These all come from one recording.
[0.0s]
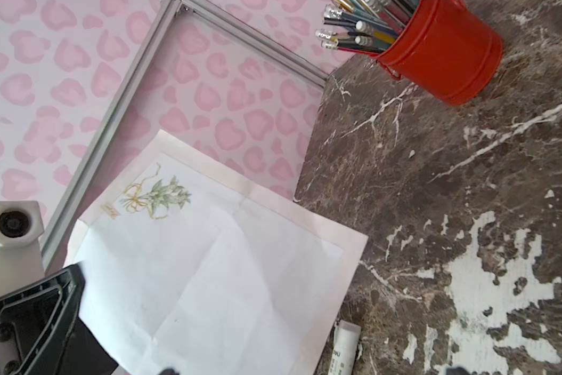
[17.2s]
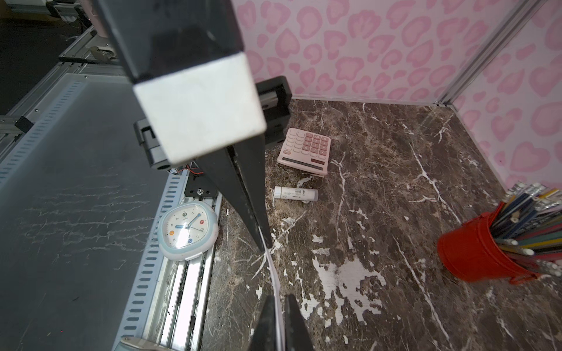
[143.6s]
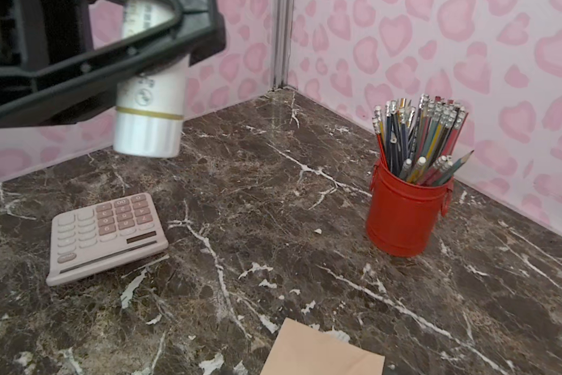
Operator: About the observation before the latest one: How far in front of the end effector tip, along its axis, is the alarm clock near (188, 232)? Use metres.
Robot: ~0.224 m
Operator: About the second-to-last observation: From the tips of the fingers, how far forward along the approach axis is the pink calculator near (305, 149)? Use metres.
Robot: ~0.405 m
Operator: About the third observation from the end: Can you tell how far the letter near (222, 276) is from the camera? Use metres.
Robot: ~0.198 m
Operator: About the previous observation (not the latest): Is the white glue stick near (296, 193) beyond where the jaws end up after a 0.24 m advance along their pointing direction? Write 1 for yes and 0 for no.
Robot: 1
